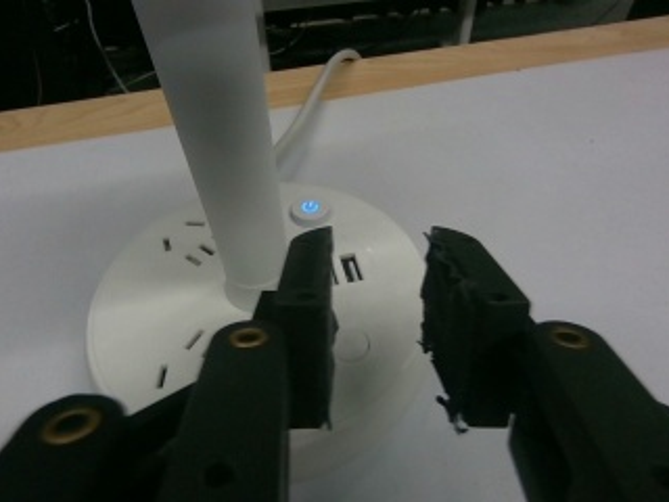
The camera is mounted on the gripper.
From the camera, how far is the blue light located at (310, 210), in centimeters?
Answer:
Around 17.9 cm.
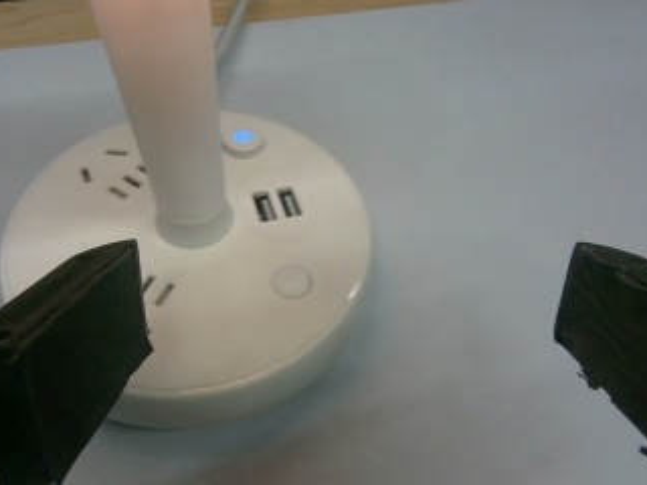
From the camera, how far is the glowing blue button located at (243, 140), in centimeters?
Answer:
Around 16.2 cm.
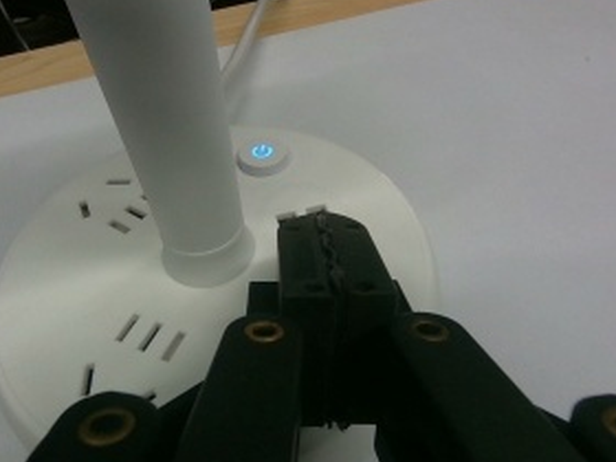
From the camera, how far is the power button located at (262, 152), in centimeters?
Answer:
Around 14.9 cm.
